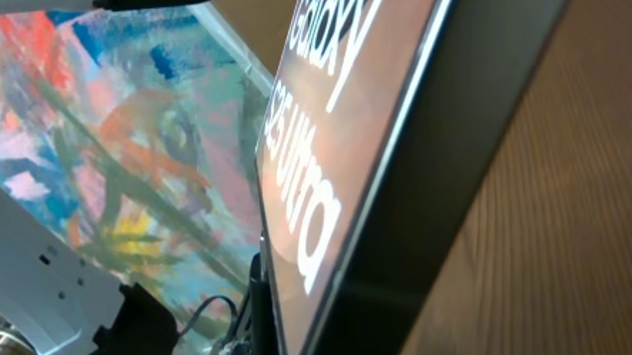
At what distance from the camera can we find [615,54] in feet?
1.557

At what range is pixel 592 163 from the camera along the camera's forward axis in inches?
15.29

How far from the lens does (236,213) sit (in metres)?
1.046

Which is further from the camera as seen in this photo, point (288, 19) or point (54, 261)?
point (288, 19)

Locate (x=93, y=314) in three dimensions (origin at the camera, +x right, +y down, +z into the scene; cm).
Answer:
(-15.8, 9.7, 30.7)

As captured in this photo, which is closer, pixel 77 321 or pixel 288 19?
pixel 77 321

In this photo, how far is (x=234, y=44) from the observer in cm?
79.7

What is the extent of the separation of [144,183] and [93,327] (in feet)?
2.647

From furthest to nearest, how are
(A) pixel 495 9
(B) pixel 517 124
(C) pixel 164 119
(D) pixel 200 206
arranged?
(D) pixel 200 206 → (C) pixel 164 119 → (B) pixel 517 124 → (A) pixel 495 9

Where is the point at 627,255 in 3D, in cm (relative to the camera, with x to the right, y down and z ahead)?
(19.4, 5.0, 31.1)

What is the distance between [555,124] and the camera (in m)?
0.452

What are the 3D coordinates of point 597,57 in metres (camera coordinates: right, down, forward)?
(0.271, -0.115, 0.490)

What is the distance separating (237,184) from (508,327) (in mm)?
743

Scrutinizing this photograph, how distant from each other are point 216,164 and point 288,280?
948 millimetres

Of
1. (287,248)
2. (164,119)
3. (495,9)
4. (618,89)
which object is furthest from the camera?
(164,119)

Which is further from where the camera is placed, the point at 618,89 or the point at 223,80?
the point at 223,80

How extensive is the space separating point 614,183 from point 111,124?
2.996 feet

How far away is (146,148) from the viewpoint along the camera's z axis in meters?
0.998

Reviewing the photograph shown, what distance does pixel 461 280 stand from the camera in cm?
38.0

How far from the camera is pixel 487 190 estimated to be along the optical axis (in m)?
0.442

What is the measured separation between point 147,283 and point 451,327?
1.141m

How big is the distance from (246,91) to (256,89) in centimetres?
2.2

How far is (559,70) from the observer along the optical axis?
20.16 inches
